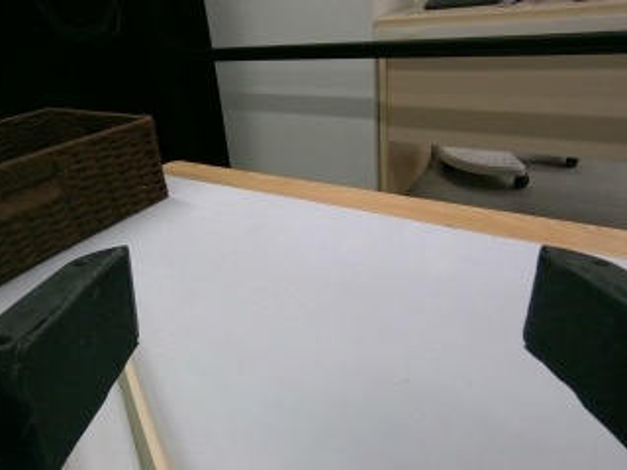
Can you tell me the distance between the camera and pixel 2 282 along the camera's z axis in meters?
0.441

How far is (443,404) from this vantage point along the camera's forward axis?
0.282 meters

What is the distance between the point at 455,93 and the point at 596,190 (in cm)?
82.1

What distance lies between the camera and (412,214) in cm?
54.3

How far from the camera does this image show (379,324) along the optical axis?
35.1 cm

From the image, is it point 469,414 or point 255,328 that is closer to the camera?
point 469,414

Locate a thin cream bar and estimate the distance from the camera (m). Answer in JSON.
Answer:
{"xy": [144, 423], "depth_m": 0.280}

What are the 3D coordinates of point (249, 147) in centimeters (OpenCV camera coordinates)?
(-28.0, -38.1, 185.1)

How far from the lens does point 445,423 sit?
269 mm

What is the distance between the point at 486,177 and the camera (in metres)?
1.981

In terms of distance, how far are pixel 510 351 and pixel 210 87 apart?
5.095 feet

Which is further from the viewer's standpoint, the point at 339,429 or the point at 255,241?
the point at 255,241

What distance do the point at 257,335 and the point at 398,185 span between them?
5.042 feet

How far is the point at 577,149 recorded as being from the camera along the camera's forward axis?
131.2 cm

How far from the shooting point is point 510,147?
1.410 m

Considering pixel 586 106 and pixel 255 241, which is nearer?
pixel 255 241

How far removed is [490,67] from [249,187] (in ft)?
3.382

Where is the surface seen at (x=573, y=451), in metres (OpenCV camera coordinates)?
(0.147, 0.123, 0.248)
